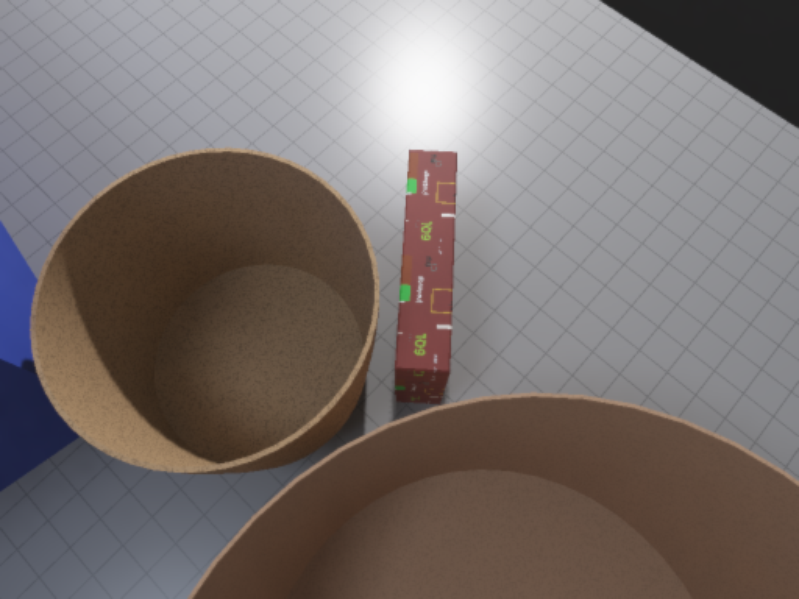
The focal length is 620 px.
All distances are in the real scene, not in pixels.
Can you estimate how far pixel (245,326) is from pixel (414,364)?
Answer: 117 millimeters
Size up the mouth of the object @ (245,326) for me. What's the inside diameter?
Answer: 128 millimeters
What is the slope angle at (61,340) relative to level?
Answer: 86°
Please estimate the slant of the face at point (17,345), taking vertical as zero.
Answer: 0°
